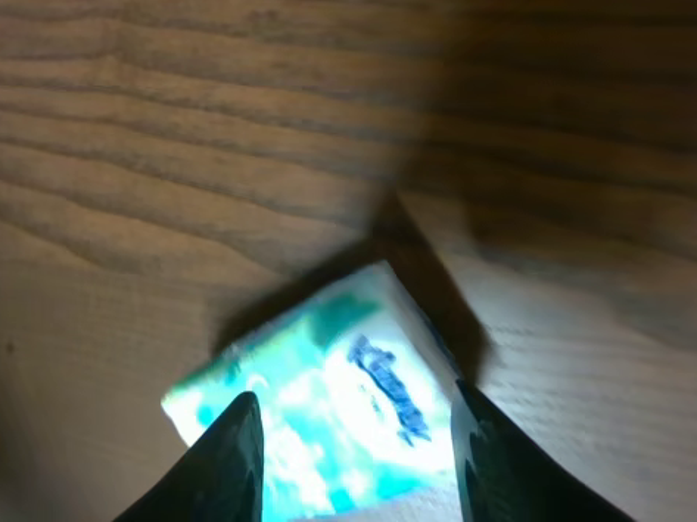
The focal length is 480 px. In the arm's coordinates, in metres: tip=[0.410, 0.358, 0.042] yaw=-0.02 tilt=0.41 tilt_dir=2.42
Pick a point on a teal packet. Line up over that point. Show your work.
Teal packet: pixel (344, 366)
Where the gripper would land: (370, 389)
Offset right in the picture ≈ -0.007 m
Offset up in the picture ≈ 0.005 m
Picture right, in the arm's axes = (cos(yaw), sin(yaw)) = (cos(-0.02), sin(-0.02)) = (1.000, -0.020)
Picture up, in the arm's axes = (-sin(yaw), cos(yaw)) = (0.020, 1.000)
Move = offset right × picture right + offset up × picture up = -0.007 × (1.000, -0.020) + 0.005 × (0.020, 1.000) = (-0.007, 0.005) m
New position = tip + move = (0.410, 0.358) + (-0.007, 0.005) = (0.403, 0.363) m
Distance to move = √((-0.007)² + 0.005²) = 0.009 m
Lined up already (within 0.02 m)? 0.009 < 0.02, so yes
